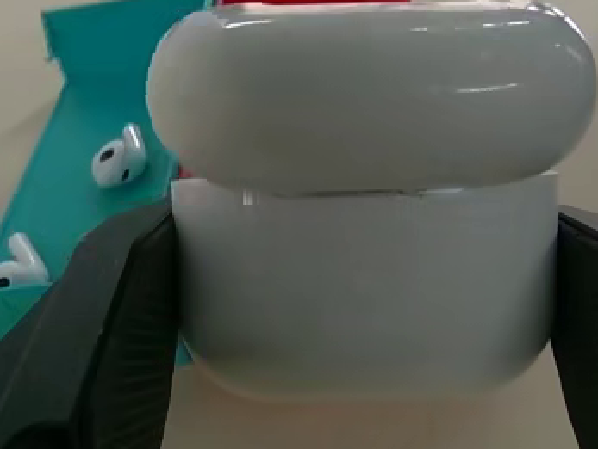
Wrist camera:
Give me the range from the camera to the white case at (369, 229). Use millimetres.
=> 83
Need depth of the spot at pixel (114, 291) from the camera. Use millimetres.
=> 73
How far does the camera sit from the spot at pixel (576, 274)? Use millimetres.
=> 86
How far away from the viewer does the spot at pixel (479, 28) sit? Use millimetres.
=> 76
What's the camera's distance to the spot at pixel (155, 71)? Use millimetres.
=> 83
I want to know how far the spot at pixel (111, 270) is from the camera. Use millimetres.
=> 77
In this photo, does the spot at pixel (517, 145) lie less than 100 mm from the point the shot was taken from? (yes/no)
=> Yes
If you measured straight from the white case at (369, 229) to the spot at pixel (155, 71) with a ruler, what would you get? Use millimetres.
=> 32
